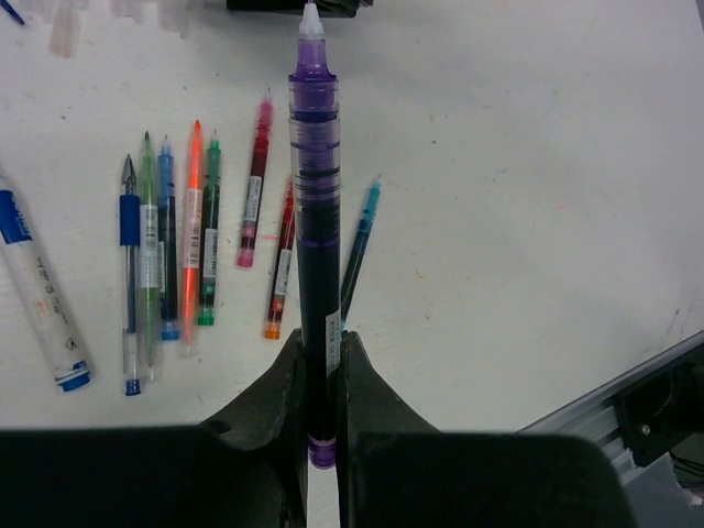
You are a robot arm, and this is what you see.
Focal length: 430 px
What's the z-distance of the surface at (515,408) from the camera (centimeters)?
35.4 centimeters
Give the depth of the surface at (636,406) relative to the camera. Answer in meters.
0.399 meters
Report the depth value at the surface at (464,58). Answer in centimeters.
37.2 centimeters
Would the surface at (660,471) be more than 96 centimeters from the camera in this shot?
no
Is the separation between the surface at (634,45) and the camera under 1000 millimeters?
yes
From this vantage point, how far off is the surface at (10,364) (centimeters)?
21.9 centimeters
